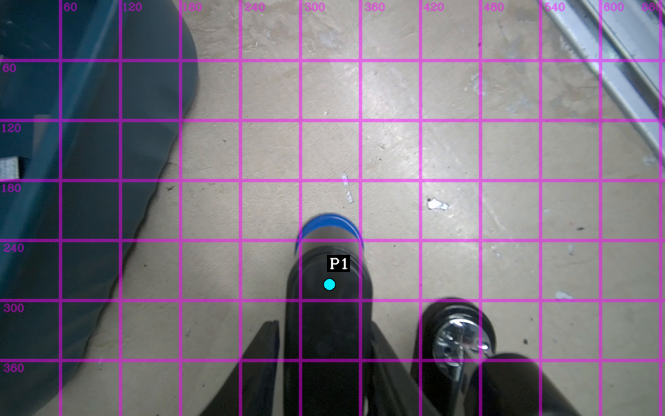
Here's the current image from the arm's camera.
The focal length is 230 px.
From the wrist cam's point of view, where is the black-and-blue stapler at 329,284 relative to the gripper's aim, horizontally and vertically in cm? Right: 0.4 centimetres, then up: 3.5 centimetres.
